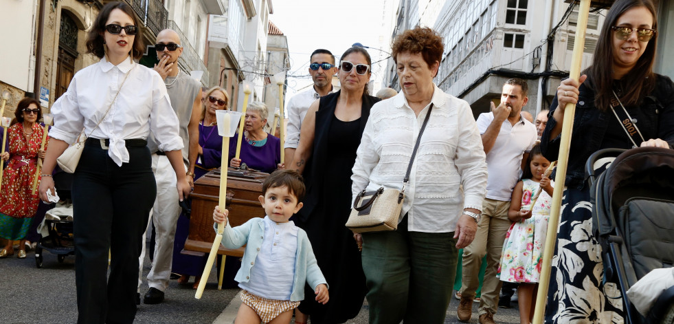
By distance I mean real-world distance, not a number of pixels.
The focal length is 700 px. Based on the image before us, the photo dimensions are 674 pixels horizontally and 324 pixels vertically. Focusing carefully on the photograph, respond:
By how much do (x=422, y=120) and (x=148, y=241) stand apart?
7140mm

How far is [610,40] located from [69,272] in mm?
6801

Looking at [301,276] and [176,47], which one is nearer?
[301,276]

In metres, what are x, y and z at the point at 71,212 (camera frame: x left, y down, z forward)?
(3.44, 0.65, 9.00)

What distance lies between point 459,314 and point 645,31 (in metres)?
3.89

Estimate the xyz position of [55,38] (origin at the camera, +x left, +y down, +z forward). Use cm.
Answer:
(655, -286, 1617)

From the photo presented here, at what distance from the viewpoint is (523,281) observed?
6363 millimetres

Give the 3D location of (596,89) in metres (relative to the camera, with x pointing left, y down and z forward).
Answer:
(-1.40, -0.39, 3.75)

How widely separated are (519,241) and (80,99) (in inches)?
166

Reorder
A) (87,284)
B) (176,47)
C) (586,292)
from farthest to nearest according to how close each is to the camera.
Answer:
(176,47), (87,284), (586,292)

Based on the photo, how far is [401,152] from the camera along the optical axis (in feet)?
13.3

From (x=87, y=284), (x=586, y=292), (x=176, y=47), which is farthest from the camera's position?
(x=176, y=47)

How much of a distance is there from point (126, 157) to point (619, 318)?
3.03 metres

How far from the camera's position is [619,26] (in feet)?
12.1

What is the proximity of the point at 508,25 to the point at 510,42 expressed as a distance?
58 cm

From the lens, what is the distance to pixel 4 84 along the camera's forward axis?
45.8ft

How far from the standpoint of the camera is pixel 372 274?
401 centimetres

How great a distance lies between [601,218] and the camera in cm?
325

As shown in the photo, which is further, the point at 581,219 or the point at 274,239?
the point at 274,239

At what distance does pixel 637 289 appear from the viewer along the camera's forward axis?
8.94 ft

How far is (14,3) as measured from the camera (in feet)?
46.1

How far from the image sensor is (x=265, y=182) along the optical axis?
454 centimetres

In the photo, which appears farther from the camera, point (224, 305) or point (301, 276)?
point (224, 305)
